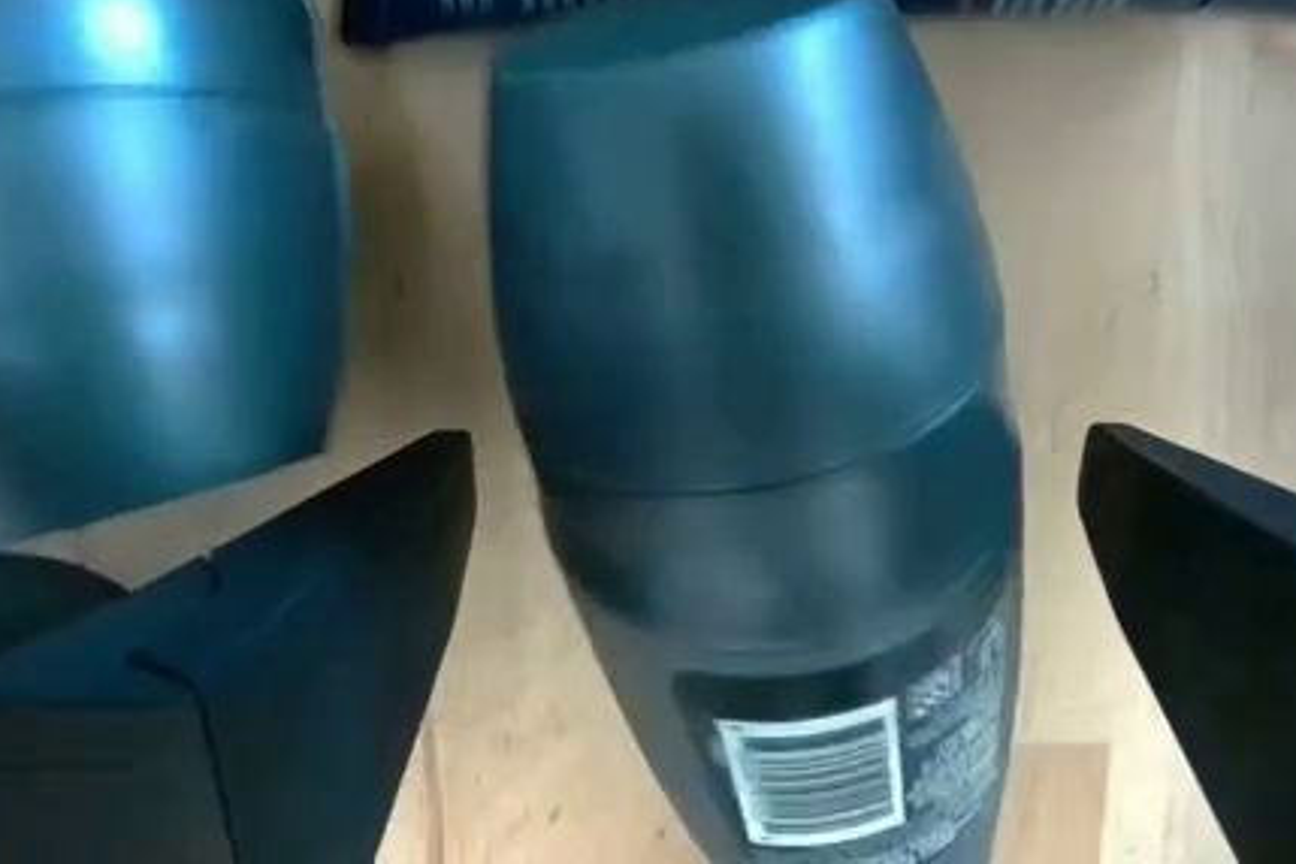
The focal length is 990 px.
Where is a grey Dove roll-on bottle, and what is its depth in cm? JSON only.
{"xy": [744, 270], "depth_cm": 6.9}
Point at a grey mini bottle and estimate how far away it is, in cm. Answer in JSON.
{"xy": [43, 173], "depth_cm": 7.2}
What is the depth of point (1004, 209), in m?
0.110
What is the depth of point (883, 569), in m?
0.076
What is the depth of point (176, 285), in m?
0.077
